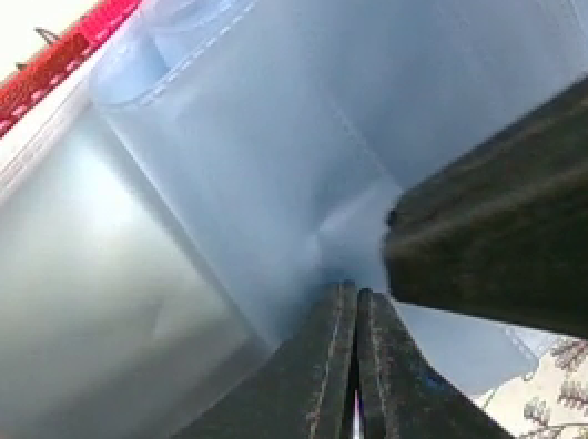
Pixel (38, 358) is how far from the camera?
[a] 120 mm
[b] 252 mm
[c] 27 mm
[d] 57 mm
[a] 120 mm
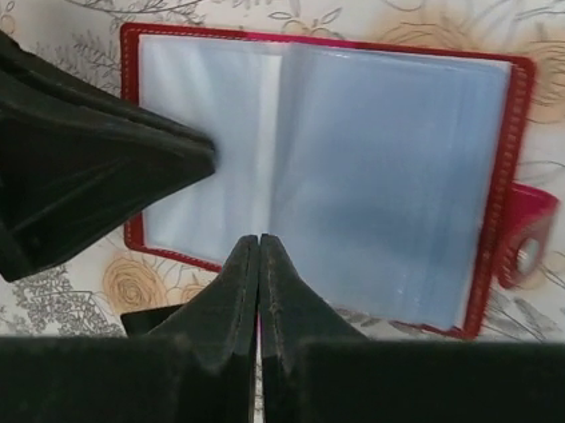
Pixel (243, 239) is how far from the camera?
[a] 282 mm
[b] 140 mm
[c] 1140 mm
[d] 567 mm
[b] 140 mm
